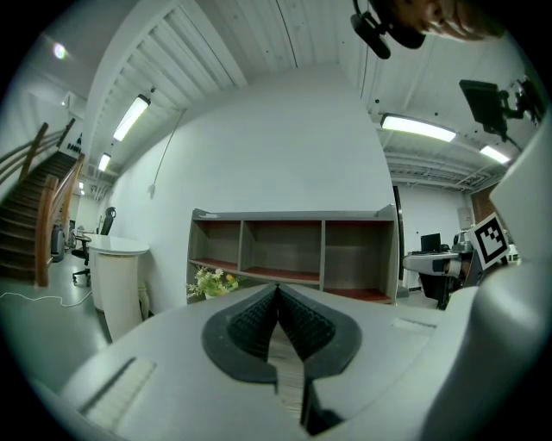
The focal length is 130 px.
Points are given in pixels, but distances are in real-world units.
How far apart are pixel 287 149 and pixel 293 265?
601mm

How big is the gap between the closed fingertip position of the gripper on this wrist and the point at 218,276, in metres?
0.473

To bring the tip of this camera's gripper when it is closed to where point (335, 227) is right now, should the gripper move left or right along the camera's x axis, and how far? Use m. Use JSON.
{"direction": "right", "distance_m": 0.244}

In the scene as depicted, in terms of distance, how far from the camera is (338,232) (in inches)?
20.07

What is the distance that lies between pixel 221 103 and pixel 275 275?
5.292 ft

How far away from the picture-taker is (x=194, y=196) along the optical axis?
809 millimetres

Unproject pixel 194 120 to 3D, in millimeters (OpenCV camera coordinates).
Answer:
(-914, -1129, 1103)

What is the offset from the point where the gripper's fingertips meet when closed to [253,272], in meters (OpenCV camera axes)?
(-0.095, 0.148, 0.363)

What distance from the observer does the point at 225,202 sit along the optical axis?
2.336 ft

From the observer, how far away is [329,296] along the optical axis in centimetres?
7.7

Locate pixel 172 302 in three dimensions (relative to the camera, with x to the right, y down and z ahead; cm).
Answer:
(-77.6, 62.1, 72.0)

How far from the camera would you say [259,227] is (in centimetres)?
61.8

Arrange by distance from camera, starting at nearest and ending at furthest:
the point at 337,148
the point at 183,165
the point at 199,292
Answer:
the point at 199,292 < the point at 337,148 < the point at 183,165

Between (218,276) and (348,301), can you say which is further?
(218,276)

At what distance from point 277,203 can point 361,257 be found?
444 millimetres

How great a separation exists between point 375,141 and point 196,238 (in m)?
1.079

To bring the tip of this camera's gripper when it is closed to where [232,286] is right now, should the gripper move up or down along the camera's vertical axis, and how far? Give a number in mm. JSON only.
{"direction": "down", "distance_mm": 230}

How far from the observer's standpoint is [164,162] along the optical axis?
1095mm

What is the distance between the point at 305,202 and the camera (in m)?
0.579

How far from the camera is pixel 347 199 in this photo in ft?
1.728

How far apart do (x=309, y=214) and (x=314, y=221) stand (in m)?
0.108

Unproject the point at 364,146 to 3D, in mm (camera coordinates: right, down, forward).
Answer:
(456, -379, 541)

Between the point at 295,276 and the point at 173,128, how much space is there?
2.170m

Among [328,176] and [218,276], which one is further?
[328,176]

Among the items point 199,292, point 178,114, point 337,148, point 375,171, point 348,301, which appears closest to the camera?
point 348,301

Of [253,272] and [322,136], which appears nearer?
[253,272]

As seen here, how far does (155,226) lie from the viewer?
913 mm
